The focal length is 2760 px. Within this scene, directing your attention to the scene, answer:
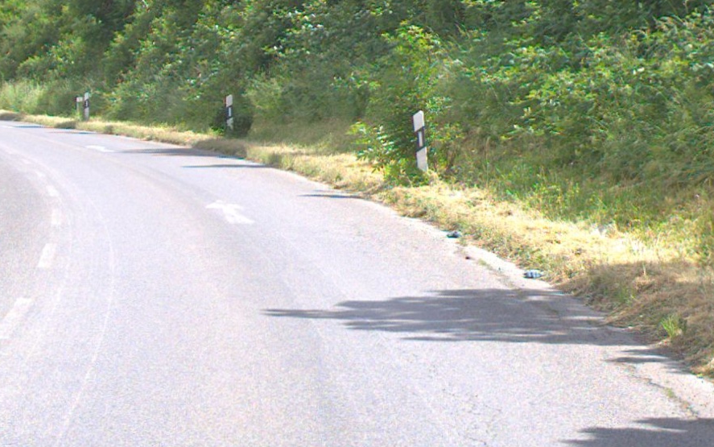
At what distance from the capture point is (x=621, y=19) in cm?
3243

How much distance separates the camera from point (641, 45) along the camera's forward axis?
100 feet

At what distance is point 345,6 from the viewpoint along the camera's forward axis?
5939cm

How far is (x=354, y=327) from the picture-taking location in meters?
17.3

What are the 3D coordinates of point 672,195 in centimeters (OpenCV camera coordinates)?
(288, -26, 2522)

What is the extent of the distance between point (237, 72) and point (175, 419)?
53.1 metres

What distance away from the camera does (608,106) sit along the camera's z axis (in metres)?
29.6

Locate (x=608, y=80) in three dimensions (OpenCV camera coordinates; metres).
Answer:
(2.61, -1.47, 28.68)

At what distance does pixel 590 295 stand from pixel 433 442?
7.76 m

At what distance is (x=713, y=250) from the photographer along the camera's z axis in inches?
823

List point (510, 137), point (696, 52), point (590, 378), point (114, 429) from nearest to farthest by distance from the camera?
point (114, 429) → point (590, 378) → point (696, 52) → point (510, 137)

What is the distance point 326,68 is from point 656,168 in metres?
31.9

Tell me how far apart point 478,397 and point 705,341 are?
96.8 inches

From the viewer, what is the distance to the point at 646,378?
46.7 feet

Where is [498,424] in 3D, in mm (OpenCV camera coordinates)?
(637, 893, 12429)

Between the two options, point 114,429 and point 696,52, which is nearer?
point 114,429

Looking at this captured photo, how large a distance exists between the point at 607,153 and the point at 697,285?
435 inches

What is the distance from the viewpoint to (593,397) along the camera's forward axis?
13.4m

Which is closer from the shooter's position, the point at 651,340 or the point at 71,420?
the point at 71,420

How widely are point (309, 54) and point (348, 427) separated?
47787 mm

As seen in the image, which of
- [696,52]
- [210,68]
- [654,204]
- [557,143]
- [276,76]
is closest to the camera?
[654,204]

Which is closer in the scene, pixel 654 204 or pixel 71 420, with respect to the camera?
pixel 71 420

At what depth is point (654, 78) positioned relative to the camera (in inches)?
1047
